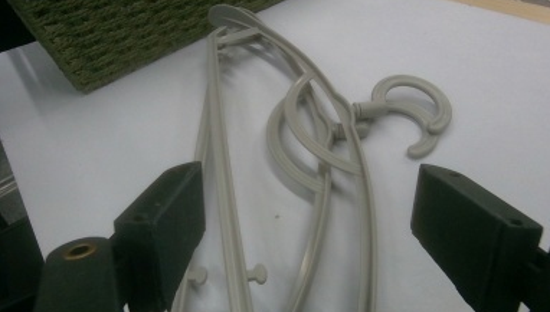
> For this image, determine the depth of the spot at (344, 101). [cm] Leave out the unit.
25.2
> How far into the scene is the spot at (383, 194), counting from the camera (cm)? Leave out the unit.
21.2
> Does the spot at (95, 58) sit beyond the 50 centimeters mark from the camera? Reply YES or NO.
NO
